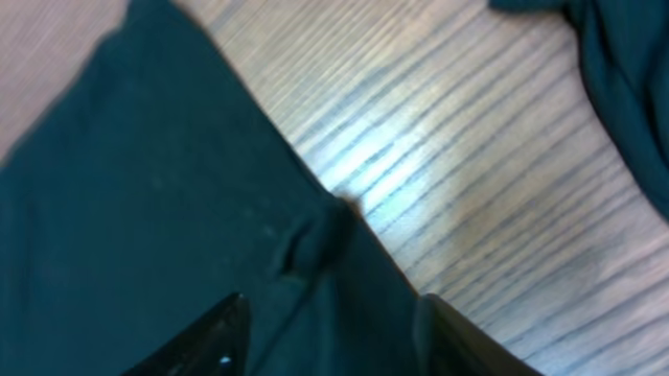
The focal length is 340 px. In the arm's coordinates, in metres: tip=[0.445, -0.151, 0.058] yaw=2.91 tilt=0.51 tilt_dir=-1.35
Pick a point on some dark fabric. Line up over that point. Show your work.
Dark fabric: pixel (621, 26)
Going straight down, the gripper lands at: (365, 263)
Gap right in the image ≈ 0.096 m
Gap up in the image ≈ 0.094 m
Image right, in the arm's axes = (cos(yaw), sin(yaw)) = (cos(2.91), sin(2.91)) = (-0.973, 0.230)
Image up, in the arm's axes = (-sin(yaw), cos(yaw)) = (-0.230, -0.973)
Move = gap right * image right + gap up * image up = 0.096 * (-0.973, 0.230) + 0.094 * (-0.230, -0.973) = (-0.115, -0.069) m
Goal = tip + move = (0.445, -0.151) + (-0.115, -0.069) = (0.330, -0.220) m
Distance to move = sqrt((-0.115)^2 + (-0.069)^2) = 0.134 m
Lined up to begin with (within 0.02 m)? 0.134 >= 0.02, so no
